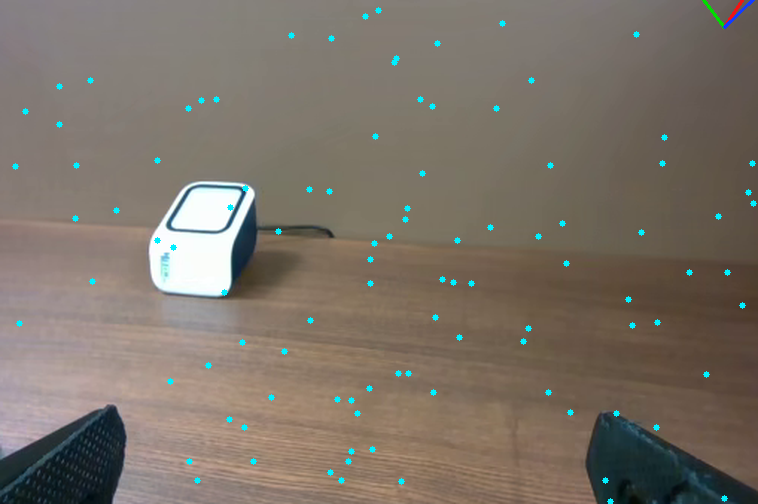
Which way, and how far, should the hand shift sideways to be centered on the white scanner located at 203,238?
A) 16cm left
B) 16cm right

A) 16cm left

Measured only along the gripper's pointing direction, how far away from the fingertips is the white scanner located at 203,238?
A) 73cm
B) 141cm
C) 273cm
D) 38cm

D) 38cm

